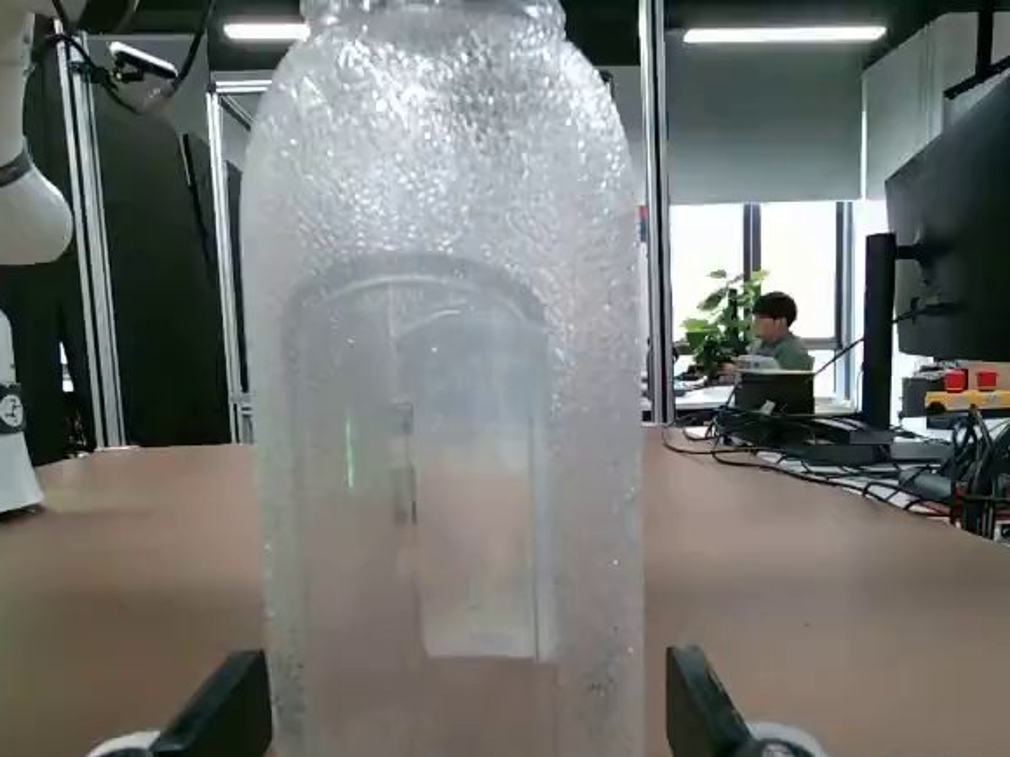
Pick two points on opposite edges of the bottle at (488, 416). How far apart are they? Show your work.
Actual span ≈ 7.4 cm
Edge pixels: (259, 422), (640, 413)
Span in pixels = √((640 − 259)² + (422 − 413)²) = 381 px
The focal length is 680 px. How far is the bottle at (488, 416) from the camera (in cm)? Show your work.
Depth = focal length × actual span / span in pixels = 680 × 7.4 / 381 = 13.2 cm
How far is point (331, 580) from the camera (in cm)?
13.0
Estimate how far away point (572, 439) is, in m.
0.131
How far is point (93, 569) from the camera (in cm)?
55.7
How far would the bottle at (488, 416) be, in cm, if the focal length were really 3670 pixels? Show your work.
Depth = focal length × actual span / span in pixels = 3670 × 7.4 / 381 = 71.3 cm
